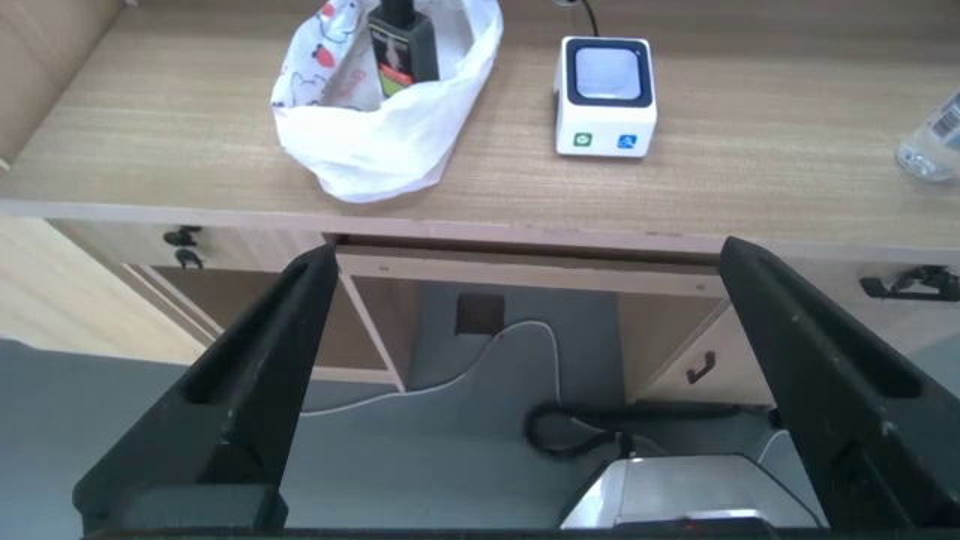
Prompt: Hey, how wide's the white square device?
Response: It measures about 4 inches.

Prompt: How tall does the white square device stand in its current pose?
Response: Its top is 3 inches up.

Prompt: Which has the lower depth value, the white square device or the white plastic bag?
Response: That would be the white plastic bag.

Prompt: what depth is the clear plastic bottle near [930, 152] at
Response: Estimated at 20 inches.

